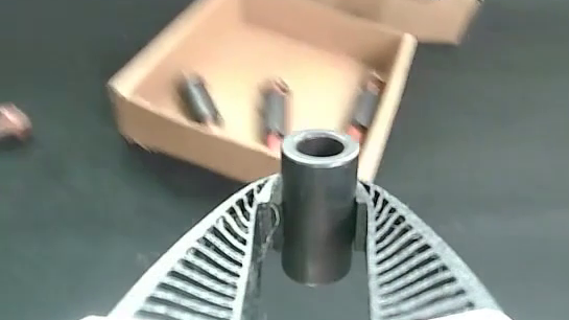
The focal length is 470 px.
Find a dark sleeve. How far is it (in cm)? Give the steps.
Location: (318, 218)
Edge pixels: (318, 284), (320, 130)
Size in pixels = √((320 − 318)² + (284 − 130)²) = 154 px
Physical size ≈ 4.1 cm
Depth = focal length × physical size ÷ size in pixels = 470 × 4.1 ÷ 154 = 12.5 cm
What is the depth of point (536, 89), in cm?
42.6
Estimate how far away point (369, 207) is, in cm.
11.9
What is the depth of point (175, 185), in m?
0.296
